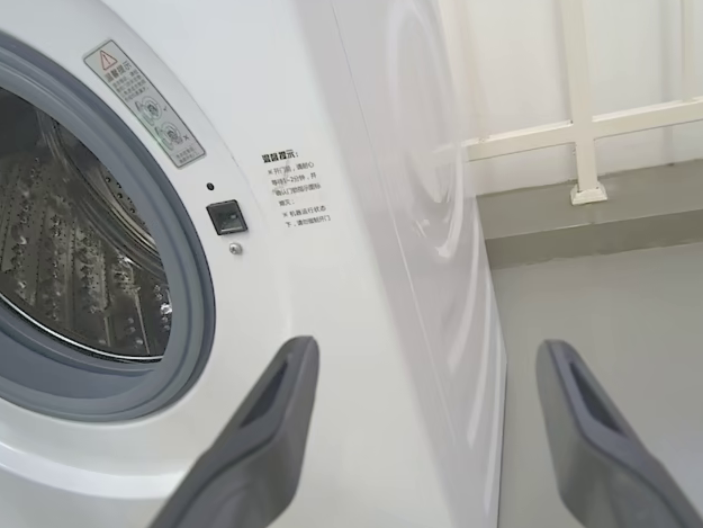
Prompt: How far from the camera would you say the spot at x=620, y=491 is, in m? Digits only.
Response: 0.069

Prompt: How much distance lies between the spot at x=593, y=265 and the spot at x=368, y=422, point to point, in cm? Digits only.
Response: 76.7

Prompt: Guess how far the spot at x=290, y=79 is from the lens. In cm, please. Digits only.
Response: 28.6

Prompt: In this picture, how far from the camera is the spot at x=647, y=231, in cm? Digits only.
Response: 99.1

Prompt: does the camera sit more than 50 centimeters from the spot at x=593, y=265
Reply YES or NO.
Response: YES

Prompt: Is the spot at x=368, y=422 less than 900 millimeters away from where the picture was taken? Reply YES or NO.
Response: YES

